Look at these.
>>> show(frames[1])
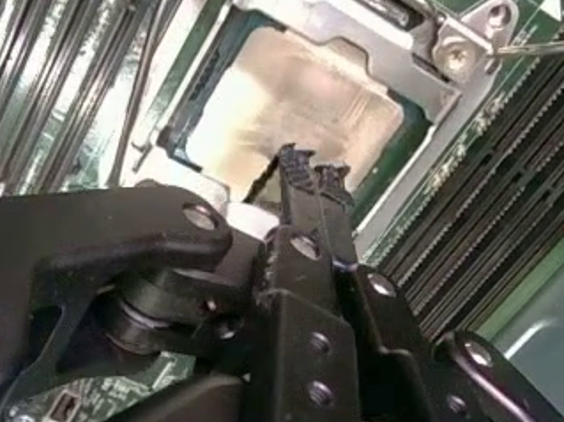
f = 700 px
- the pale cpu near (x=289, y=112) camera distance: 170 millimeters
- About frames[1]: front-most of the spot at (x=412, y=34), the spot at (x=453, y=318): the spot at (x=412, y=34)
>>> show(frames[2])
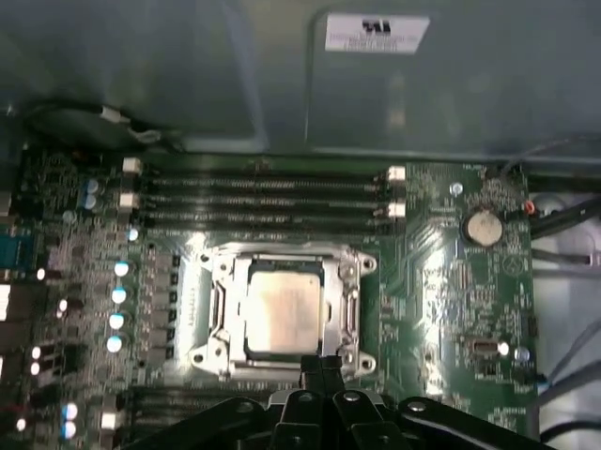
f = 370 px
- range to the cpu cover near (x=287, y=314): 203 millimeters
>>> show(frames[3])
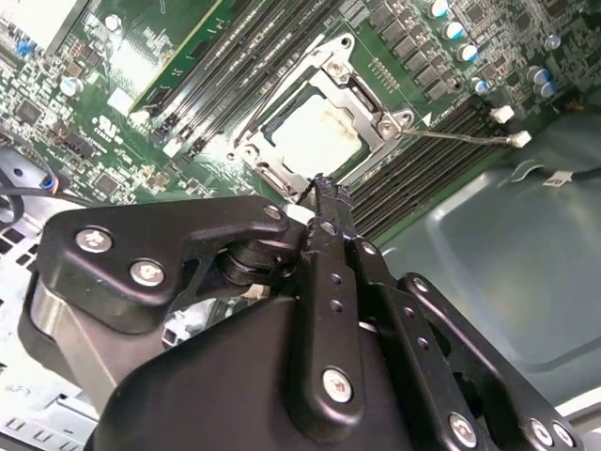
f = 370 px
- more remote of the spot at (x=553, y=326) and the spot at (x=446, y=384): the spot at (x=553, y=326)
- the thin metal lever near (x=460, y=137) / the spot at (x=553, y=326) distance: 119 millimeters
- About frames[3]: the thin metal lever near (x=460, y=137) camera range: 223 millimeters
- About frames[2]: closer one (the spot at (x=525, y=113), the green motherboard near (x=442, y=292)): the spot at (x=525, y=113)
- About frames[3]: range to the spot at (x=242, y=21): 193 millimeters
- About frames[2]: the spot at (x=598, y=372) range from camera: 163 millimeters
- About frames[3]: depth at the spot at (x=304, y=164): 229 millimeters
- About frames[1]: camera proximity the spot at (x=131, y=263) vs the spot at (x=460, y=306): the spot at (x=131, y=263)
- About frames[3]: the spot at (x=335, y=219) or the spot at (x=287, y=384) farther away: the spot at (x=335, y=219)
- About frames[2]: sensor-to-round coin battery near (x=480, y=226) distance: 212 millimeters
